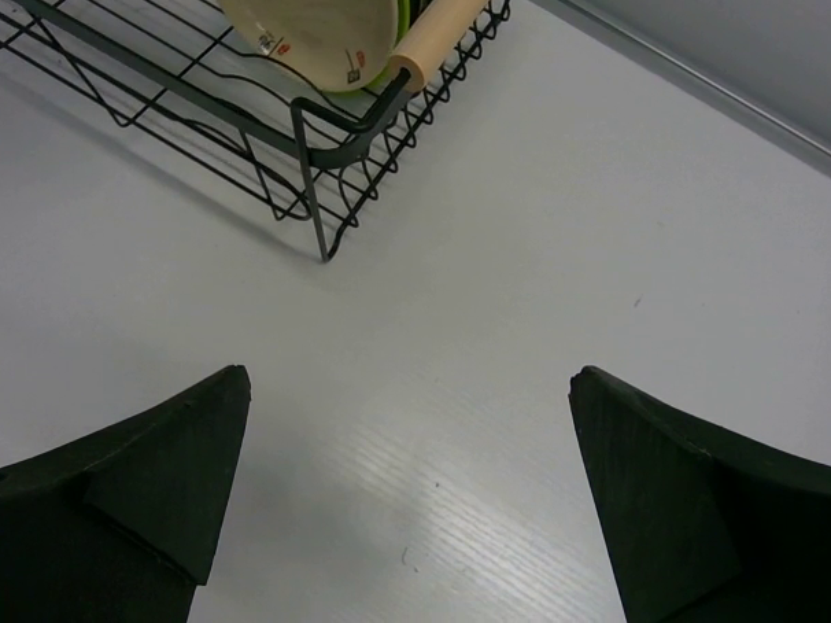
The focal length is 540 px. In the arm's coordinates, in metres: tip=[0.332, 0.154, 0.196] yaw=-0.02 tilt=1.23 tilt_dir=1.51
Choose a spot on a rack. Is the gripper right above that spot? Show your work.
Rack: pixel (137, 36)
Going straight down, the gripper lands at: (378, 455)
Error right in the image ≈ -0.201 m
Error up in the image ≈ 0.327 m
Image right, in the arm's axes = (cos(yaw), sin(yaw)) = (cos(-0.02), sin(-0.02)) = (1.000, -0.020)
Image up, in the arm's axes = (-sin(yaw), cos(yaw)) = (0.020, 1.000)
Move = error right * image right + error up * image up = -0.201 * (1.000, -0.020) + 0.327 * (0.020, 1.000) = (-0.194, 0.331) m
Target = tip + move = (0.332, 0.154) + (-0.194, 0.331) = (0.138, 0.485) m
Length of the move = sqrt((-0.194)^2 + 0.331^2) = 0.384 m
Lined up (within 0.02 m)? 0.384 >= 0.02, so no
